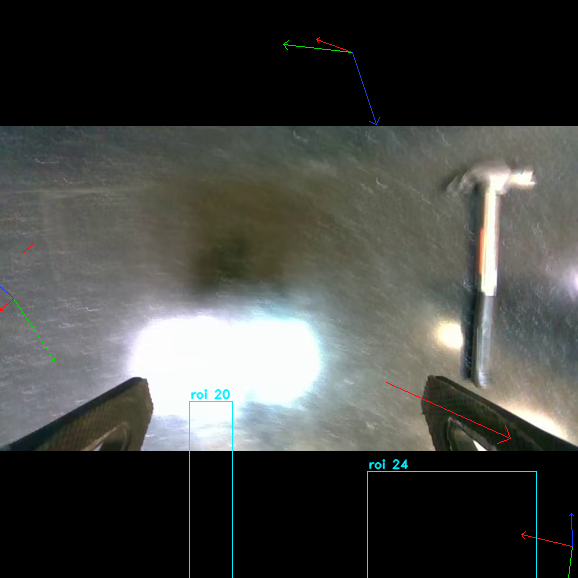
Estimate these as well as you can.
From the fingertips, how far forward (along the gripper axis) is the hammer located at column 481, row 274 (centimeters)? 14.9 cm
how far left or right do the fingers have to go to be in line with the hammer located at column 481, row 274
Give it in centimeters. Right by 15.6 cm
